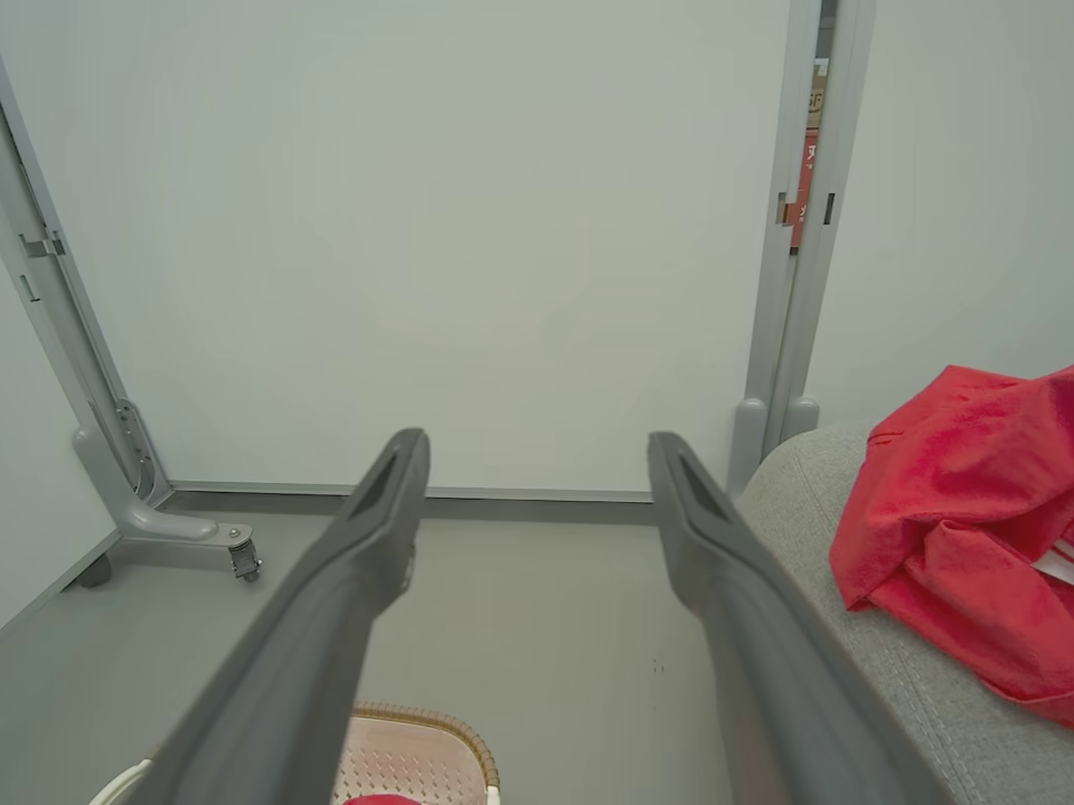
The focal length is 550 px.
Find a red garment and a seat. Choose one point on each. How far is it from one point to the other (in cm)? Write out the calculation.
Red garment: pixel (1058, 471), depth ≈ 24.6 cm
Seat: pixel (1008, 758), depth ≈ 22.3 cm
Gap in the image plane ≈ 12.8 cm
Depth gap = 24.6 - 22.3 = 2.3 cm
Total distance = sqrt(gap in the image plane^2 + depth gap^2) = sqrt(12.8^2 + 2.3^2) = 13.0 cm
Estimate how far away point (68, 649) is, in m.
0.74
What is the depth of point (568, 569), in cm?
79.9
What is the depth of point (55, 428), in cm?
72.4
